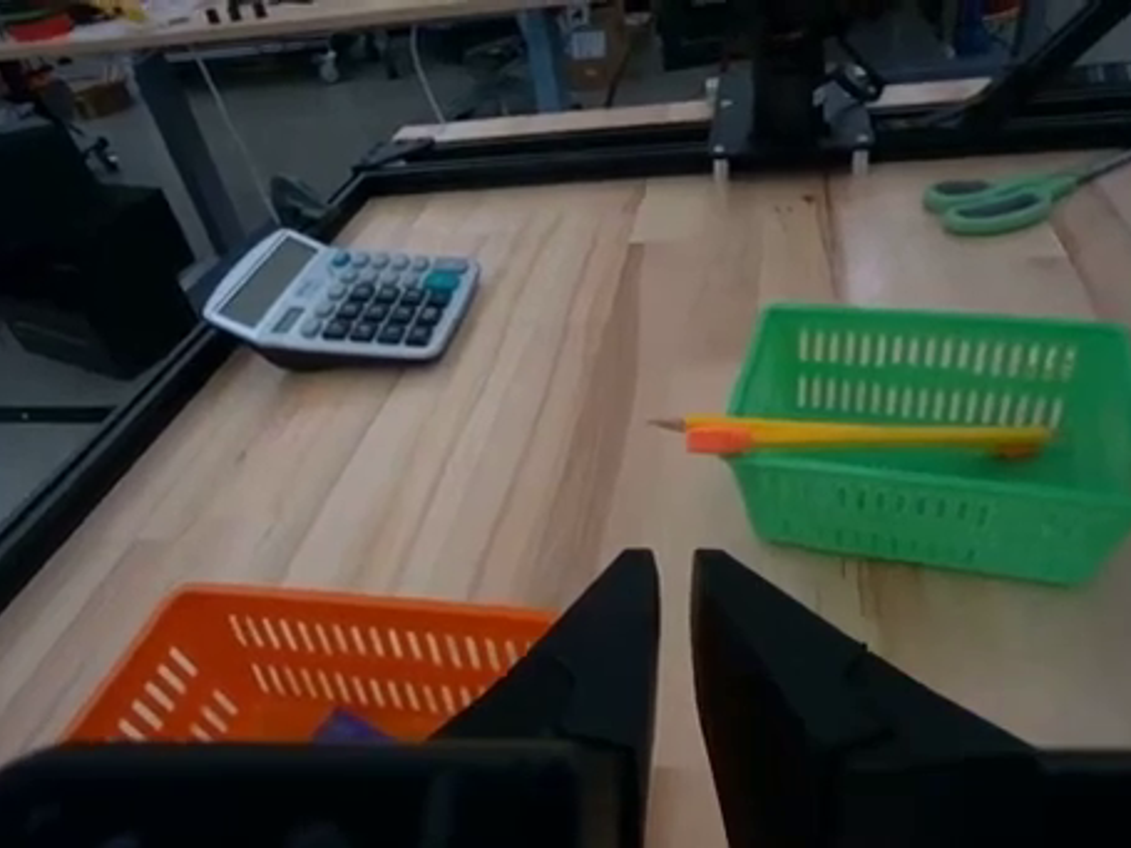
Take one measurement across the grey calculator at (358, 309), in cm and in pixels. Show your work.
Actual size: about 15.1 cm
Edges: (218, 287), (456, 326)
Size in pixels = sqrt((456 - 218)^2 + (326 - 287)^2) = 241 px
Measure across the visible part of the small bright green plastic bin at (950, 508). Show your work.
Actual size: about 10.5 cm
Edges: (944, 565), (961, 315)
Size in pixels = sqrt((961 - 944)^2 + (565 - 315)^2) = 251 px
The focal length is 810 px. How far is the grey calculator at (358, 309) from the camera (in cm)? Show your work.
Distance = focal length * actual size / size in pixels = 810 * 15.1 / 241 = 50.8 cm
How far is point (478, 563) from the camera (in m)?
0.353
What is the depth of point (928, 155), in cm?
61.8
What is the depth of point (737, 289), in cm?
50.7
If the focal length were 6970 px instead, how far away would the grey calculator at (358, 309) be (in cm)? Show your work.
Distance = focal length * actual size / size in pixels = 6970 * 15.1 / 241 = 436.7 cm
